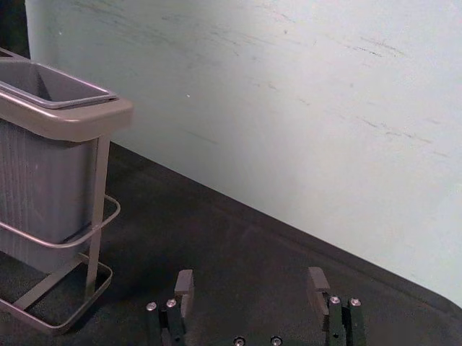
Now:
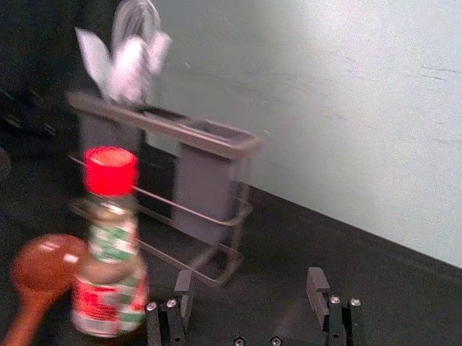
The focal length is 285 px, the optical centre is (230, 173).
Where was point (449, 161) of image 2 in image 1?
[374, 145]
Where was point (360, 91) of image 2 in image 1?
[294, 59]
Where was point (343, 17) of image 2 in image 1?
out of view
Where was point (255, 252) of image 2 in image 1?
[139, 264]
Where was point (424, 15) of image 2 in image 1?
out of view
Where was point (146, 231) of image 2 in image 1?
out of view
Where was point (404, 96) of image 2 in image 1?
[339, 69]
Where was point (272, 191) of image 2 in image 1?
[192, 165]
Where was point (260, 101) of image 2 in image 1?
[181, 57]
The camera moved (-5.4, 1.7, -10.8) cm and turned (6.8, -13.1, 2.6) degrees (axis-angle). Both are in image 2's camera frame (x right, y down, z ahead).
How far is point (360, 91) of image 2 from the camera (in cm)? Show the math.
In image 1: (294, 59)
Lens distortion: small
With the camera's turn undone = (294, 59) rotated by (-6.8, 13.1, -2.6) degrees = (358, 85)
Parallax in y = 85 − 91 = -6 px, too small to triangulate
Depth by eye ≈ 69.5 cm
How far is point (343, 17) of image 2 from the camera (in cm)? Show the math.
In image 1: out of view, so can't triangulate
Depth by eye ≈ 67.0 cm
